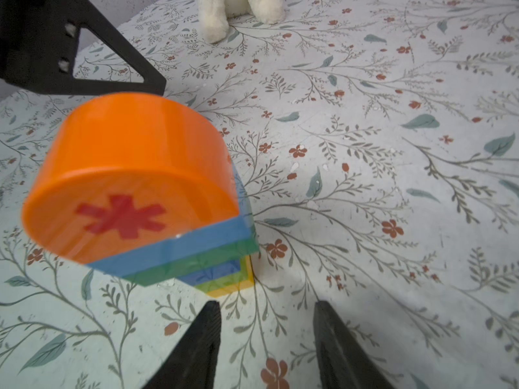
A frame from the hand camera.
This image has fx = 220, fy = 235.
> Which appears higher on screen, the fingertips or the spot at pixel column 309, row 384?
the fingertips
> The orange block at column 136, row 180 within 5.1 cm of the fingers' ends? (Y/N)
N
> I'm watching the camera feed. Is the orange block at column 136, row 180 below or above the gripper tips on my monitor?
above
